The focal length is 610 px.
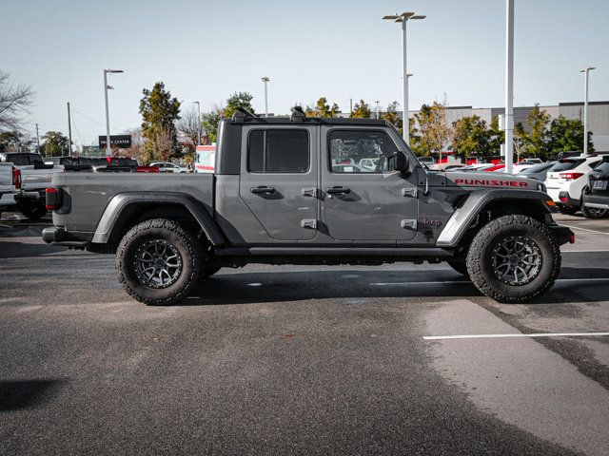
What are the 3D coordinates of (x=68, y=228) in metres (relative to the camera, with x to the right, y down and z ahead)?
(-2.63, 0.01, 6.82)

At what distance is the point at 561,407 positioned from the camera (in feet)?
12.8

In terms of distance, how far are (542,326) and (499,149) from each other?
47.5 metres

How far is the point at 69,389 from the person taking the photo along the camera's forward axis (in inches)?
168

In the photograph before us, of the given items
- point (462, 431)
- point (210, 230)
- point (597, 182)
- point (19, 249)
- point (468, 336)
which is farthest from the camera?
point (597, 182)

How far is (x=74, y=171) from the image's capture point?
24.9 ft

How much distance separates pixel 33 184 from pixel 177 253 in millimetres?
12363

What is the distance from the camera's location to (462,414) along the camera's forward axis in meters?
3.80

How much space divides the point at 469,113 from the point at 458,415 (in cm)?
8038

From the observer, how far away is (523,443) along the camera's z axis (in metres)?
3.40

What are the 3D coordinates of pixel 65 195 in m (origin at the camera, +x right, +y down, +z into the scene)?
(-2.64, -0.36, 6.77)

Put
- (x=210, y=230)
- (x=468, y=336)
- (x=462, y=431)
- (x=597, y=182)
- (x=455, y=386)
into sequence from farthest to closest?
1. (x=597, y=182)
2. (x=210, y=230)
3. (x=468, y=336)
4. (x=455, y=386)
5. (x=462, y=431)

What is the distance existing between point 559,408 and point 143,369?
2.96m

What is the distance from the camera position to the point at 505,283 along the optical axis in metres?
6.77

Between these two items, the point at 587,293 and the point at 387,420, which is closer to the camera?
the point at 387,420

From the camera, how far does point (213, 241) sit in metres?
6.67

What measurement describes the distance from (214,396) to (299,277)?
457 centimetres

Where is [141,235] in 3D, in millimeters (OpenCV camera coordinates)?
(-1778, 78, 6680)

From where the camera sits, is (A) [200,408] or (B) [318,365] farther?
(B) [318,365]

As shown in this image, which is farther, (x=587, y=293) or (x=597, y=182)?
(x=597, y=182)

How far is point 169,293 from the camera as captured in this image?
6.73 m

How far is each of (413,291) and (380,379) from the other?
3.31 meters

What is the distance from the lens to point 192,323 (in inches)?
240
